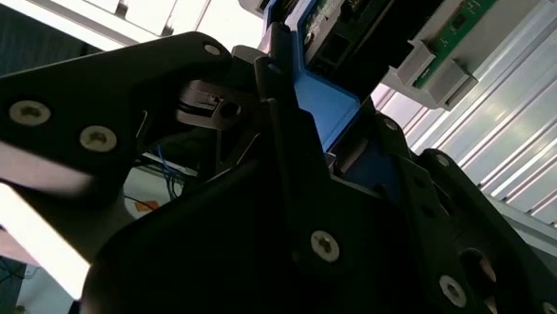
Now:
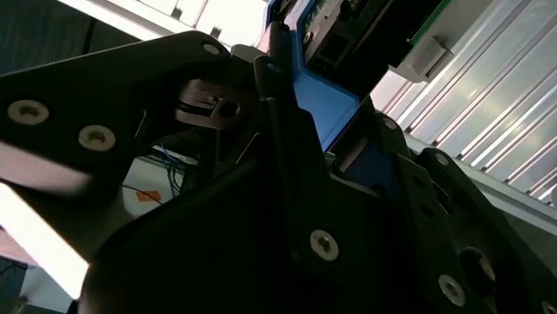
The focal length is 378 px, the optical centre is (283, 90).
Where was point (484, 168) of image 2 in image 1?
[505, 199]
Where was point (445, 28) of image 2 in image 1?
[467, 50]
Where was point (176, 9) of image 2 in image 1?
[166, 27]
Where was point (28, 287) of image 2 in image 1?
[24, 297]
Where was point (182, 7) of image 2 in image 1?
[174, 25]
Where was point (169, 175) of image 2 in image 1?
[168, 185]
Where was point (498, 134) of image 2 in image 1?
[525, 161]
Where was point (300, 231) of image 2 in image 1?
on the gripper
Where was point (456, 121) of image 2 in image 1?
[477, 148]
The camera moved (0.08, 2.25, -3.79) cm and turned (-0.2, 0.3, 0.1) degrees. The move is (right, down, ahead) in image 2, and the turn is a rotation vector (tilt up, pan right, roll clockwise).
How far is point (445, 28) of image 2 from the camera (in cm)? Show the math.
In image 1: (467, 50)
Lens distortion: small
Without the rotation = (467, 50) rotated by (0.2, -0.3, -0.1) degrees = (465, 48)
Shift in x = 465 − 445 = 20 px
Pixels from centre = 465 − 283 = 182 px
Depth = (focal length × move right − pixels from centre × move ahead) ÷ shift = (378 × 0.08 − 182 × (-3.79)) ÷ 20 = (30.24 − (-689.78)) ÷ 20 = 720.02 ÷ 20 = 36.0 cm
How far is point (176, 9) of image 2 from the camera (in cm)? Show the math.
In image 1: (166, 27)
Lens distortion: small
Without the rotation = (166, 27) rotated by (0.2, -0.3, -0.1) degrees = (164, 26)
Shift in y = 26 − 9 = 17 px
Pixels from centre = 26 − 90 = -64 px
Depth = (focal length × move down − pixels from centre × move ahead) ÷ shift = (378 × 2.25 − (-64) × (-3.79)) ÷ 17 = (850.5 − 242.56) ÷ 17 = 607.94 ÷ 17 = 35.8 cm
